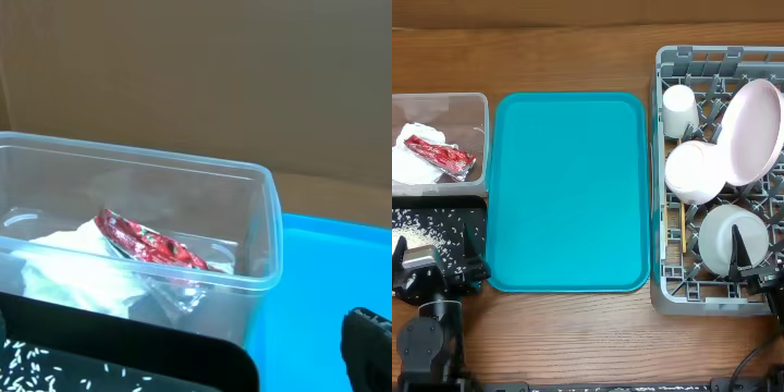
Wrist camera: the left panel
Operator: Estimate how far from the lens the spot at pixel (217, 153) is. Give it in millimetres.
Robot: 618 millimetres.
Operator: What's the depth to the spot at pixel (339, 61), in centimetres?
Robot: 51.6 centimetres.
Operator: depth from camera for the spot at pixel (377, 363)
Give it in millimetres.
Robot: 83 millimetres.
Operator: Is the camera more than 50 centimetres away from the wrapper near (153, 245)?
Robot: Nope.
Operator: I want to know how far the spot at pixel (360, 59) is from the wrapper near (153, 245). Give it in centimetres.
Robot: 40.8 centimetres.
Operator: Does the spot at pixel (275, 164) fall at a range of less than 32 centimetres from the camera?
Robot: Nope.
